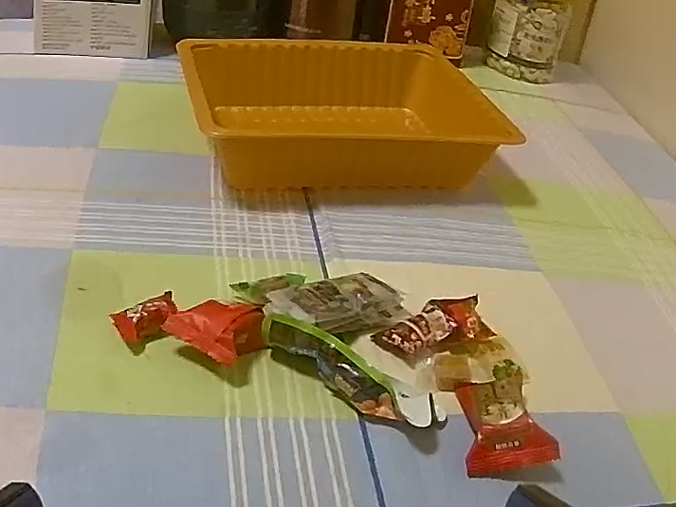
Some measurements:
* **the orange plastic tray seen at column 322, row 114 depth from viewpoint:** 70.0 cm
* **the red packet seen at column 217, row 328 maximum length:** 6.0 cm
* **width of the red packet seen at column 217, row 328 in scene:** 3.5 cm
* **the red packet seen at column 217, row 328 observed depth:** 40.5 cm
